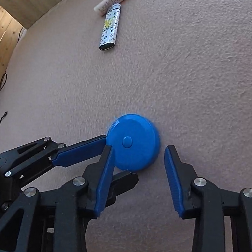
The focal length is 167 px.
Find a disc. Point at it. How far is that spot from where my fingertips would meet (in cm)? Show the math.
Where the fingertips would meet: at (140, 153), depth ≈ 12.9 cm
Disc: at (135, 141), depth ≈ 13.2 cm
Ahead = object depth − fingertip depth = 13.2 − 12.9 = 0.3 cm
Right of the fingertips ≈ -0.4 cm
Down from the fingertips ≈ -0.9 cm
Distance = √(ahead² + right² + down²) = √(0.3² + (-0.4)² + (-0.9)²) = 1.0 cm
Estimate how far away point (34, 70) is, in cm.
33.0
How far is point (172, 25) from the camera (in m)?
0.164
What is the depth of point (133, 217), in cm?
12.7
